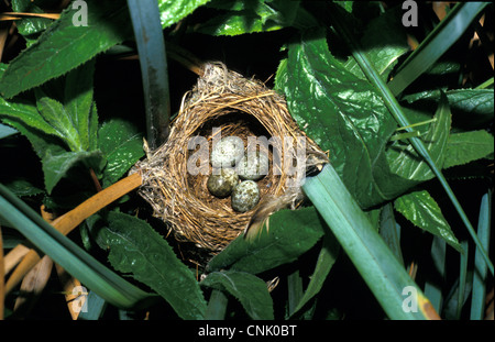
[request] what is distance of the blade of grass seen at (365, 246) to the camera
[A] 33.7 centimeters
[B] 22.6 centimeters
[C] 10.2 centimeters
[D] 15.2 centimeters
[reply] B
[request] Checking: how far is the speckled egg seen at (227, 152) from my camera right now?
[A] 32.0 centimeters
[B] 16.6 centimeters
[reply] A
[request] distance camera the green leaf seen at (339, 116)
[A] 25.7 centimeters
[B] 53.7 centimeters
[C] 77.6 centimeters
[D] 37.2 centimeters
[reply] A
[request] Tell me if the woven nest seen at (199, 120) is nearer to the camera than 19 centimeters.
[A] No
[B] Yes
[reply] A
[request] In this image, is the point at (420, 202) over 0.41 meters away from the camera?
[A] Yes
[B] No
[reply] B
